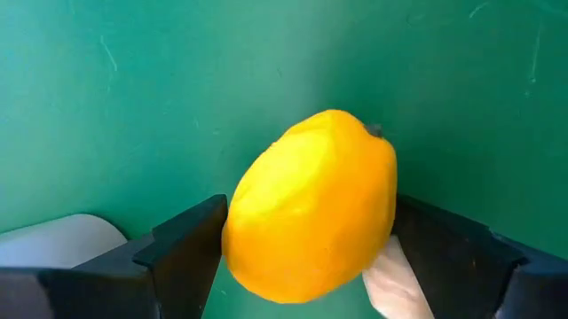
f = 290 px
Along the viewing direction, how far away is the yellow lemon at (306, 230)? Roughly is fine. Tell me briefly.
The depth of the yellow lemon at (306, 230) is 8 cm.

